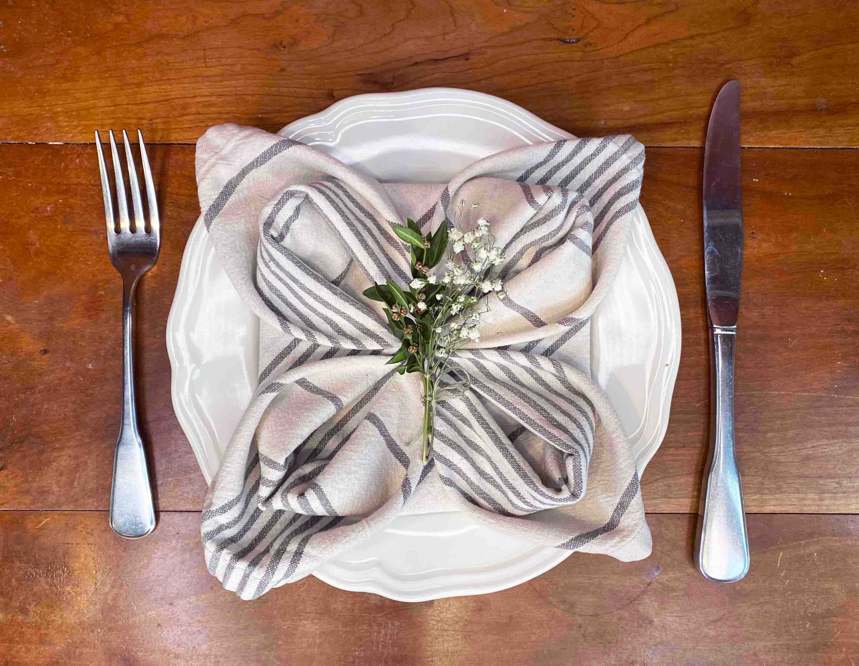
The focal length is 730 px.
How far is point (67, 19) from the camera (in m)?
0.396
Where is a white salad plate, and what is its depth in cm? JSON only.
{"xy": [438, 156], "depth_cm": 36.6}
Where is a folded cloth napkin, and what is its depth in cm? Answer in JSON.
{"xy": [368, 410], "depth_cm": 34.1}
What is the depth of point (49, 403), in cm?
38.6
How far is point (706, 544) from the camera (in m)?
0.379
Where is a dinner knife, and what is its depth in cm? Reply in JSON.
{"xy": [723, 331], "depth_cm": 38.0}
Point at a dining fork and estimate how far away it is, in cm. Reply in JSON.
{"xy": [130, 267], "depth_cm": 37.9}
